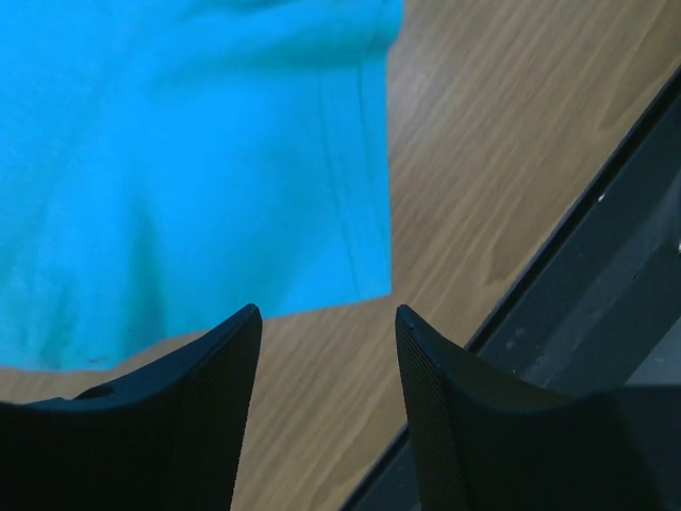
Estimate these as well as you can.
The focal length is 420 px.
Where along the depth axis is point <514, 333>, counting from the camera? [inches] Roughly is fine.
Maybe 10 inches.
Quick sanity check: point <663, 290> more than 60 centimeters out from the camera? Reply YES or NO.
NO
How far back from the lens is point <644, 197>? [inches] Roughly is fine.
Roughly 10 inches from the viewpoint.
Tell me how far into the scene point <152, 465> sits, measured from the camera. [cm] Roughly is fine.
That's 7 centimeters.
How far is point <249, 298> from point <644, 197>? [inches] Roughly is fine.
Best guess: 10 inches.
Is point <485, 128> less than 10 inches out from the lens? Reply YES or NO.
YES
